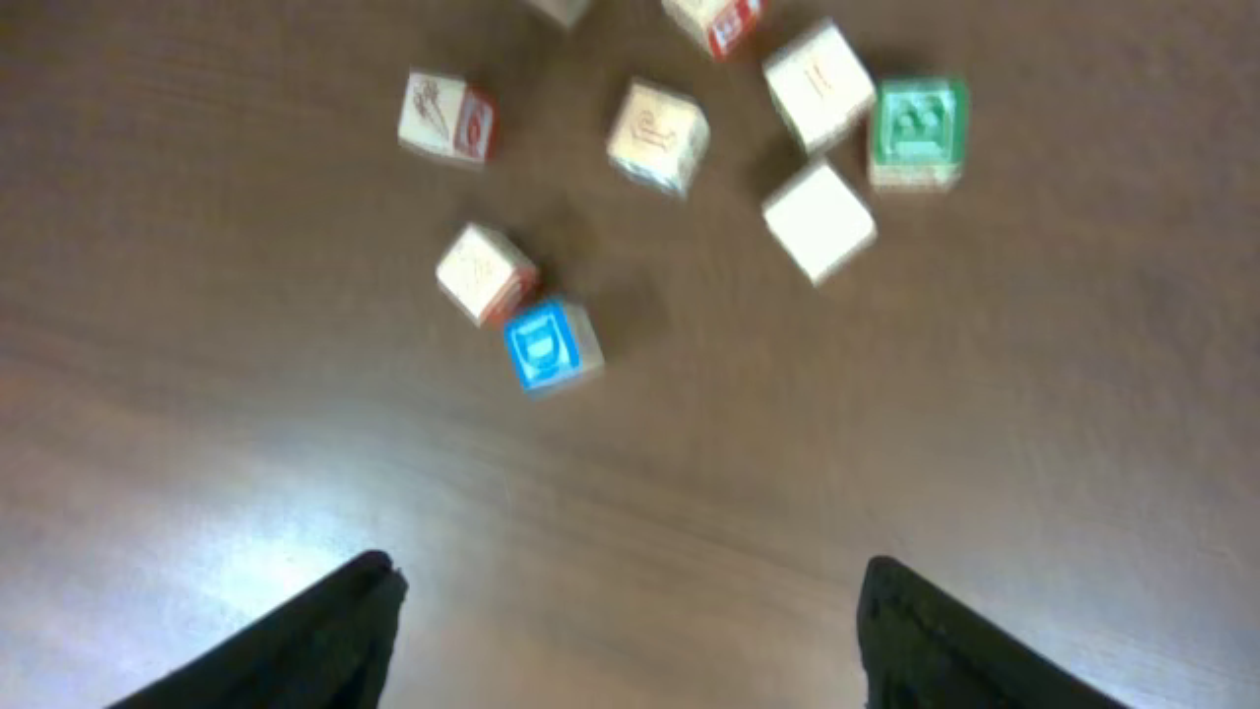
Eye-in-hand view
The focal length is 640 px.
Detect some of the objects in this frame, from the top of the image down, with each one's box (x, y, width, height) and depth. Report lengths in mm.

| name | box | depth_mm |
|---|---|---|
| white cube | [764, 20, 112, 134] | 239 |
| white cube | [398, 73, 98, 92] | 286 |
| green and white cube | [868, 79, 101, 110] | 232 |
| white cube | [606, 81, 103, 116] | 258 |
| white cube | [764, 161, 112, 125] | 242 |
| white cube | [437, 225, 102, 100] | 283 |
| blue and white cube | [504, 299, 100, 95] | 275 |

